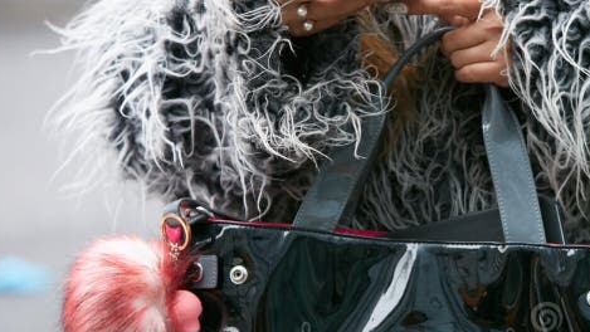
Please verify whether the lens is less than 0.6 m from the pink pom pom keychain near (130, 307). Nope.
i need the depth for point (208, 265)
No need to be exact. 1.3 m from the camera.
Let me know the depth of the bag handle near (364, 152). No need to be exact. 1.4 m from the camera.
Depth reading at point (357, 254)? No need to be exact. I'd estimate 1.3 m.
i need the depth for point (283, 151)
No need to be exact. Maybe 1.3 m.
